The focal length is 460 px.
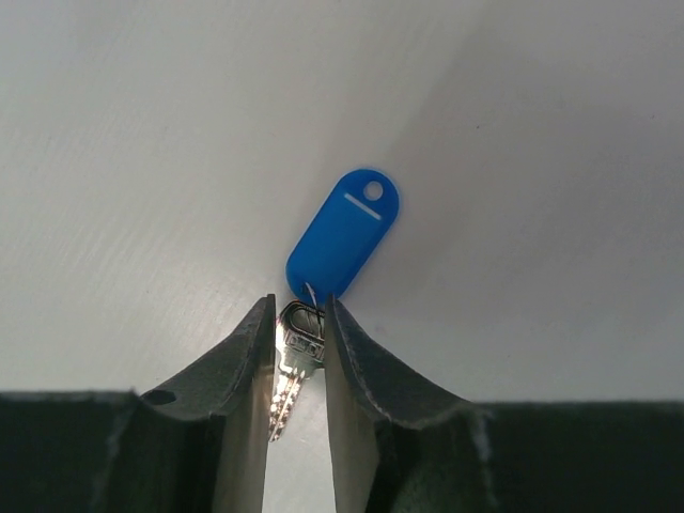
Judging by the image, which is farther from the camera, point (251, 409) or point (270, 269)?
point (270, 269)

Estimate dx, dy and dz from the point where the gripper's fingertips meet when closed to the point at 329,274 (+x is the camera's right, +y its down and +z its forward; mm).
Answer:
(10, -11, 4)

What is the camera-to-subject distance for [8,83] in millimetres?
166

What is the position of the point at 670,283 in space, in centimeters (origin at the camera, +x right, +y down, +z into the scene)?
(9.5, 0.8, 14.2)

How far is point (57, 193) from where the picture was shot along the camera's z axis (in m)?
0.17

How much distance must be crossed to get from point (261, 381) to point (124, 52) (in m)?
0.13

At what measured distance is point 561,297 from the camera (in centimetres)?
14.6

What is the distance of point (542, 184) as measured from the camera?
5.64 inches

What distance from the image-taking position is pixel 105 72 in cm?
16.0

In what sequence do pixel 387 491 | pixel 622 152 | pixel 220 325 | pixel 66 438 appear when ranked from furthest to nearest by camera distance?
pixel 220 325, pixel 622 152, pixel 387 491, pixel 66 438

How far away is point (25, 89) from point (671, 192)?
0.22 meters

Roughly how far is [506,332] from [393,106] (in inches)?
3.14

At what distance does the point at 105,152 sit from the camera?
0.535ft

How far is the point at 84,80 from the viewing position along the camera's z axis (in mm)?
161

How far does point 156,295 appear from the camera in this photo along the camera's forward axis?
6.55 inches

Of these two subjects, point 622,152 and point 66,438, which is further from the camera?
point 622,152

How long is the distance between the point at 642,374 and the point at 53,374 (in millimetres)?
211

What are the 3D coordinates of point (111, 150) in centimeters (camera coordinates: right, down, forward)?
(-8.5, -3.9, 16.3)

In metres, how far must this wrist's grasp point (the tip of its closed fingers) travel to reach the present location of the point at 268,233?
0.03

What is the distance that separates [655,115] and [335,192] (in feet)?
0.31

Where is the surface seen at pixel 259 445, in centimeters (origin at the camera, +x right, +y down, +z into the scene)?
(-1.6, 3.7, 8.8)

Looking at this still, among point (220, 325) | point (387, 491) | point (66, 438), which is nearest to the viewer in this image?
point (66, 438)

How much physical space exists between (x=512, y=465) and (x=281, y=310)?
0.435ft

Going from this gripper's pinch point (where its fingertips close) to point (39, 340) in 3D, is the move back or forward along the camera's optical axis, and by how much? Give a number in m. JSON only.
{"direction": "forward", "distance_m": 0.028}

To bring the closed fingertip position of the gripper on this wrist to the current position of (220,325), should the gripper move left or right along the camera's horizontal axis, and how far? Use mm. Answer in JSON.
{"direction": "left", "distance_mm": 30}

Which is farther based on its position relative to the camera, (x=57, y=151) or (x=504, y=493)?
(x=57, y=151)

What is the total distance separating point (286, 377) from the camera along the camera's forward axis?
0.16m
